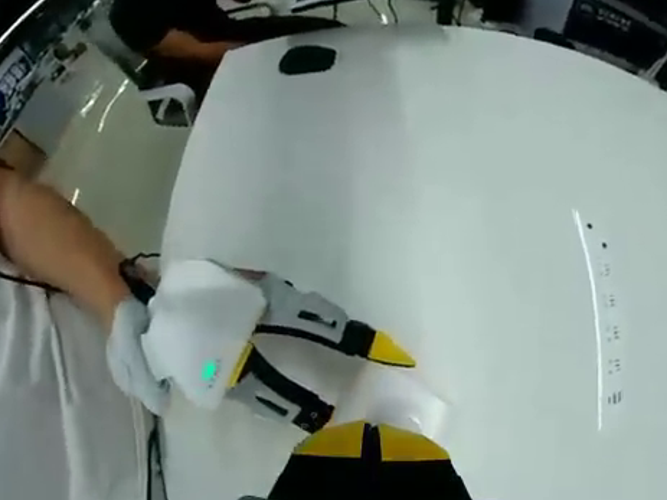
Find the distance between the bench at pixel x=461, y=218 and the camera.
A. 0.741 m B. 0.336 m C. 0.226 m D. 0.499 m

B

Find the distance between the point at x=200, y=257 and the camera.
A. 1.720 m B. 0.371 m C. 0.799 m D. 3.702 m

B

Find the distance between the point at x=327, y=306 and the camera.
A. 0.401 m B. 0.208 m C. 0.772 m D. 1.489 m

B

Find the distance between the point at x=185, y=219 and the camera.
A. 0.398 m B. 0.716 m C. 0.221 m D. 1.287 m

A

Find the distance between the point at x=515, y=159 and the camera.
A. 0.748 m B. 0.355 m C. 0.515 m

B

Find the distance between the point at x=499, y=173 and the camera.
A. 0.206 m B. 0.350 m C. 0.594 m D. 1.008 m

B

